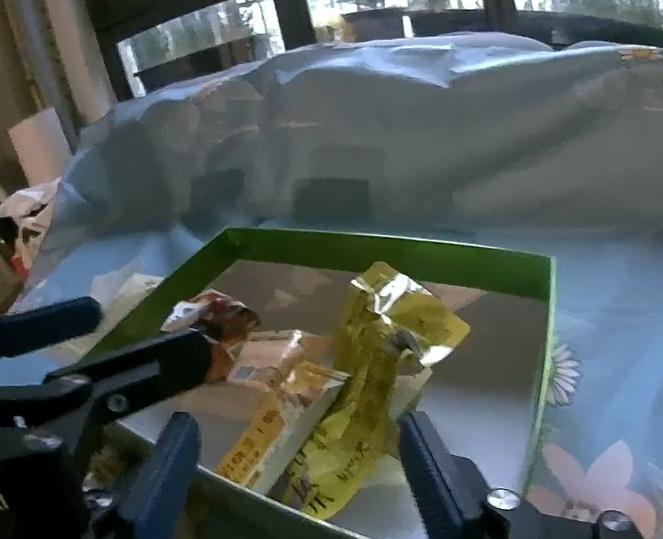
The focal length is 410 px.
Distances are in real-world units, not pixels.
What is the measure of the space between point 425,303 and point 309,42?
1.082 meters

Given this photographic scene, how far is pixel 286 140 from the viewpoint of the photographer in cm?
51.8

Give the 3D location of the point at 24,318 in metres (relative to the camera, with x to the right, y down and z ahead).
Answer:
(-0.134, 0.018, 0.143)

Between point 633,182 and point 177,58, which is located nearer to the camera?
point 633,182

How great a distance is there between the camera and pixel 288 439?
197mm

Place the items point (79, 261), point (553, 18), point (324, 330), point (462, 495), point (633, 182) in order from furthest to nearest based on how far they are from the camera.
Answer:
1. point (553, 18)
2. point (79, 261)
3. point (633, 182)
4. point (324, 330)
5. point (462, 495)

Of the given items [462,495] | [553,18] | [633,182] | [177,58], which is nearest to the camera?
[462,495]

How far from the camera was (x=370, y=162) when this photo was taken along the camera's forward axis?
0.487 metres

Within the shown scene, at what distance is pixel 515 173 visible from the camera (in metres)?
0.427

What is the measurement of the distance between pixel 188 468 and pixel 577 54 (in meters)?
0.546

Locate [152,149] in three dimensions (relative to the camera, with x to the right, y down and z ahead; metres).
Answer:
(-0.279, -0.197, 0.593)

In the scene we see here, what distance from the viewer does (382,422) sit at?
19.6 centimetres

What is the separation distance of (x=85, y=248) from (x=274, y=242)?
0.427 meters

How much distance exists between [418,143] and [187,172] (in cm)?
32.9

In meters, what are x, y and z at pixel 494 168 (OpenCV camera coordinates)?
(0.186, -0.118, 0.438)

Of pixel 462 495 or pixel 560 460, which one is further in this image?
pixel 560 460

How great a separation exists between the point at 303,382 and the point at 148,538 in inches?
6.47

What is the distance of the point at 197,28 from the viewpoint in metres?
1.117

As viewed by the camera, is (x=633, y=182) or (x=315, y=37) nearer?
(x=633, y=182)

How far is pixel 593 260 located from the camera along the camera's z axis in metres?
0.332

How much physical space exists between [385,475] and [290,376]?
0.082 meters

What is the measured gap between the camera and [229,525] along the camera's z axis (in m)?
0.192

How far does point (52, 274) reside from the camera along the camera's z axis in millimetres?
535
